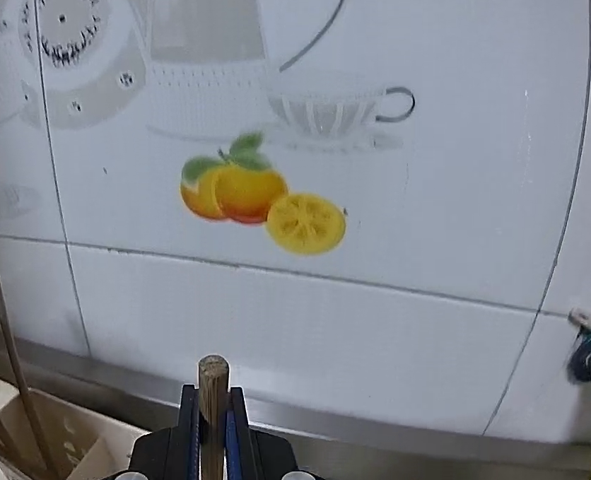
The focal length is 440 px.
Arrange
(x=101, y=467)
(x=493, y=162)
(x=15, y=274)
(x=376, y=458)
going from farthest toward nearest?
(x=15, y=274), (x=376, y=458), (x=101, y=467), (x=493, y=162)

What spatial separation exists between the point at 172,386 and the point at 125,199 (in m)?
0.151

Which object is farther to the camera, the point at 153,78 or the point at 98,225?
the point at 98,225

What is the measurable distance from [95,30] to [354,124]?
0.161 m

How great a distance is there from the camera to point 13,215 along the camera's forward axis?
0.289 m

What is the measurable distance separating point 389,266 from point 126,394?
219 millimetres

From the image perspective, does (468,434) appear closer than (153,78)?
No

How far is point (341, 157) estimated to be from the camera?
0.760 feet

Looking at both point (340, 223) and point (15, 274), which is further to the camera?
point (15, 274)

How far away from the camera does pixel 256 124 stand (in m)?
0.232

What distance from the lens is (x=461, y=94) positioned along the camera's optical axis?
8.09 inches

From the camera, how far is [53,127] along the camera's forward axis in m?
0.252

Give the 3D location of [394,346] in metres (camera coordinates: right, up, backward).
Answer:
(0.066, -0.066, -0.272)

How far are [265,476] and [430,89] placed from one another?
0.638ft

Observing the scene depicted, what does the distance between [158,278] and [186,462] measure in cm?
22.1

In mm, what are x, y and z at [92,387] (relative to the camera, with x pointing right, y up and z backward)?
(-161, -118, -308)

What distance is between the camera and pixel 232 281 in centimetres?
27.6

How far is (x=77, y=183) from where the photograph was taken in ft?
0.877

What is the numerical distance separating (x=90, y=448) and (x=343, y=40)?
0.300 metres

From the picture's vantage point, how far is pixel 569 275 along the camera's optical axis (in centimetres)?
22.9

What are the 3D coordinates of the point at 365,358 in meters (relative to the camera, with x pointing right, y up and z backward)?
(0.048, -0.077, -0.280)

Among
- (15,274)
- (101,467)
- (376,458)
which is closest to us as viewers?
(101,467)

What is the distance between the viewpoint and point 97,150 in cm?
25.4
